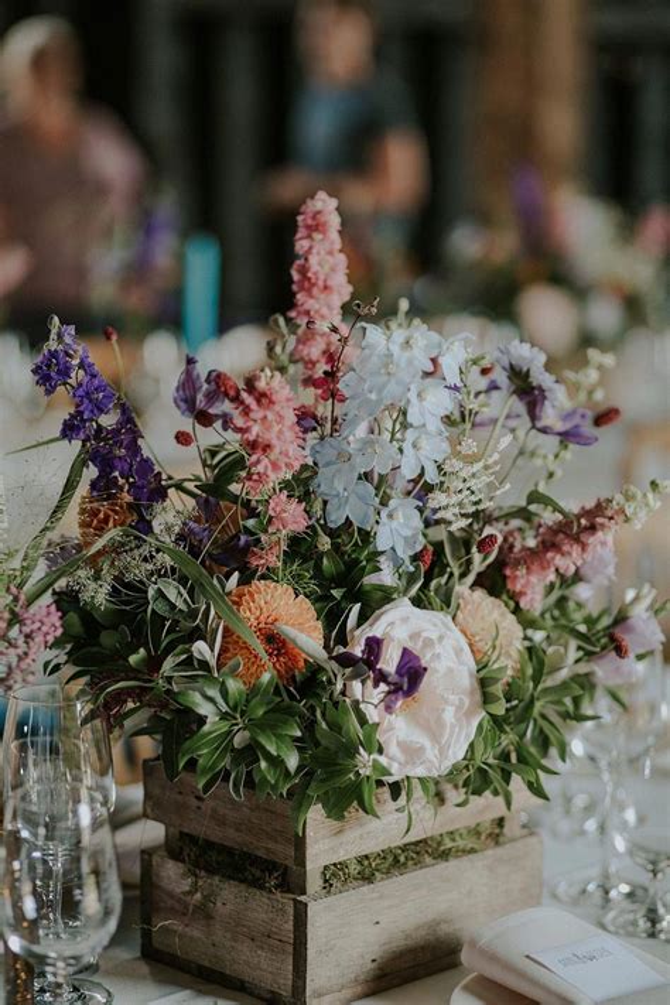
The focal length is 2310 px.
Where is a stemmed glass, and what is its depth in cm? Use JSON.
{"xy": [611, 761], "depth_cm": 182.4}
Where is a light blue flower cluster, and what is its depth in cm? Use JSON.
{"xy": [403, 451], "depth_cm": 146.2}
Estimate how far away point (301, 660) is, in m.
1.477
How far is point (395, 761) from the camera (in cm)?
146.7
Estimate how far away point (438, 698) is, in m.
1.478
